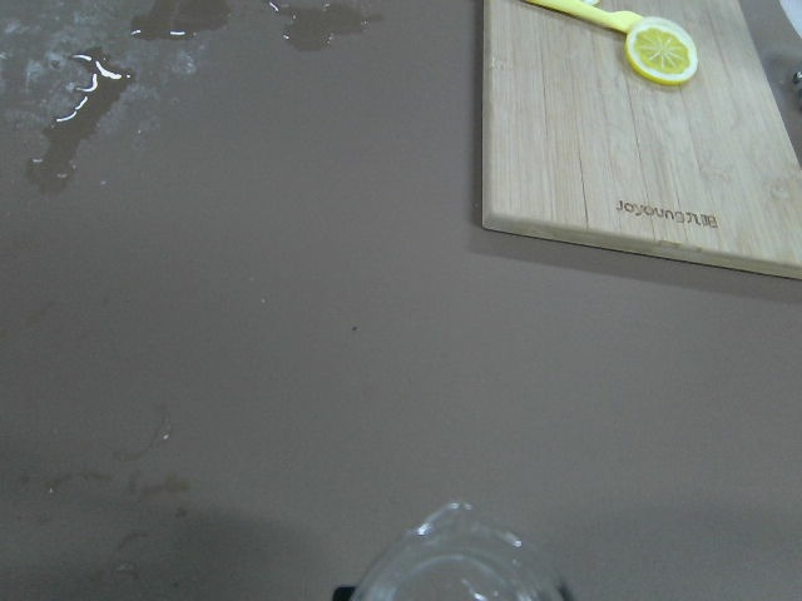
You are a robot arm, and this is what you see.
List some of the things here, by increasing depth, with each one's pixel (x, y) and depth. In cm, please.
1. wooden cutting board: [580, 148], 39.9 cm
2. yellow lemon slice: [658, 49], 45.5 cm

